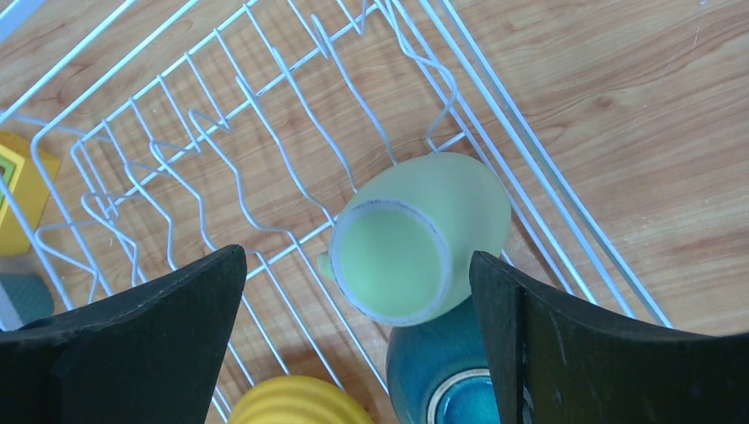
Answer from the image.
How far in the gripper's pointing direction does the dish rack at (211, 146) lie beyond the fingertips, in m?
Answer:
0.161 metres
What about the blue mug at (441, 389), within 0.04 metres of the jaw tips?
Answer:
no
In the left-right direction, how far is the yellow bowl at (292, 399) from the fingers, in m?
Answer:
left: 0.048 metres
Distance from the jaw tips to the pale green mug at (425, 215) along the approach axis, in m?
Answer:
0.013 metres
how far sideways is the dish rack from the tool tip
[m]
Answer:
left: 0.128 metres
